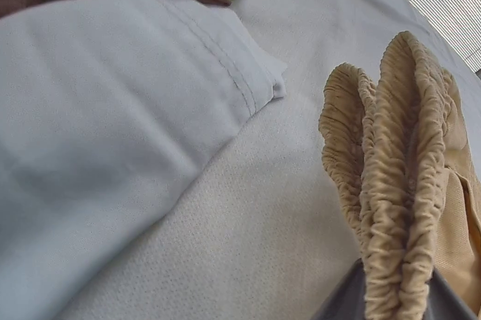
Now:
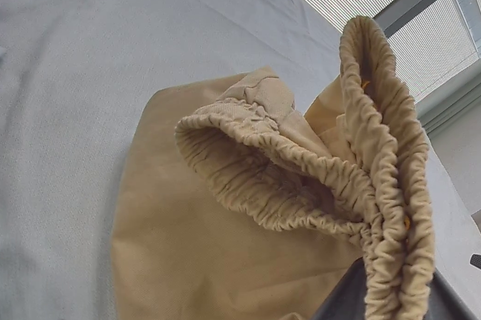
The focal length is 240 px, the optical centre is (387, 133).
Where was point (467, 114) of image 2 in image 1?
out of view
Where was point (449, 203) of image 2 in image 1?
out of view
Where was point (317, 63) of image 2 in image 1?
[472, 106]
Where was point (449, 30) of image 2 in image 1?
out of view
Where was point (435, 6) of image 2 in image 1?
out of view
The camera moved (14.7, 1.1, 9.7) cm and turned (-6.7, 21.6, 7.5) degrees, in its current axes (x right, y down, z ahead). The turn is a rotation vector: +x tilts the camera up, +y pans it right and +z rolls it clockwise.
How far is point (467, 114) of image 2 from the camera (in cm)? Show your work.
In image 1: out of view, so can't triangulate
Depth by eye ≈ 205.4 cm
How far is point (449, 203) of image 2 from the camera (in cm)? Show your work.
In image 1: out of view, so can't triangulate
Depth by eye ≈ 82.4 cm
